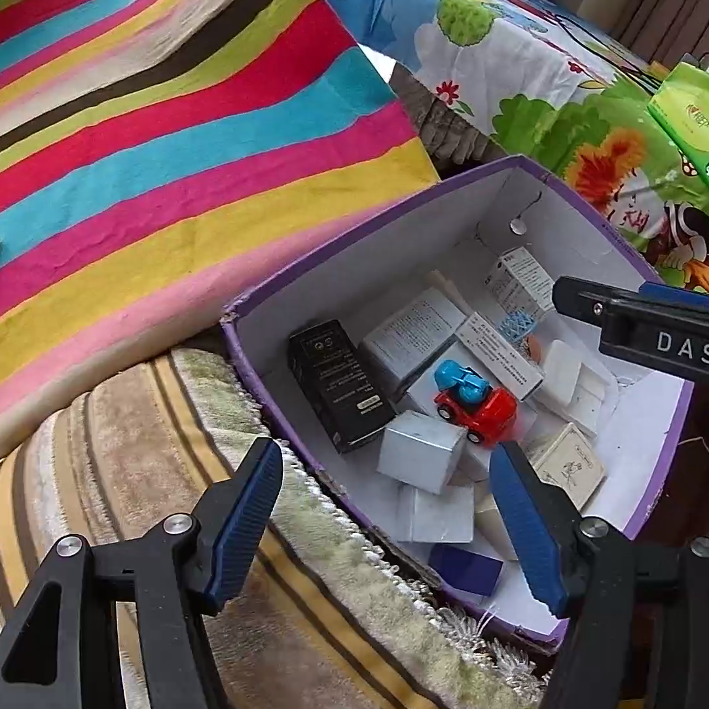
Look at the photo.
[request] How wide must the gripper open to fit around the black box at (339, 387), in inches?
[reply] approx. 1.8 inches
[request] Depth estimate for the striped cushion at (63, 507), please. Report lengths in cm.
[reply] approx. 9.2 centimeters
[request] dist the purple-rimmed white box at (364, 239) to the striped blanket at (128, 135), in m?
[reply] approx. 0.221 meters
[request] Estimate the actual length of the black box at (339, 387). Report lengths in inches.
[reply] approx. 3.4 inches
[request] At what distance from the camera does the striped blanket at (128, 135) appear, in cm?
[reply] approx. 24.9 centimeters
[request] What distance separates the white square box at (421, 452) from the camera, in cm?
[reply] approx. 23.5 centimeters
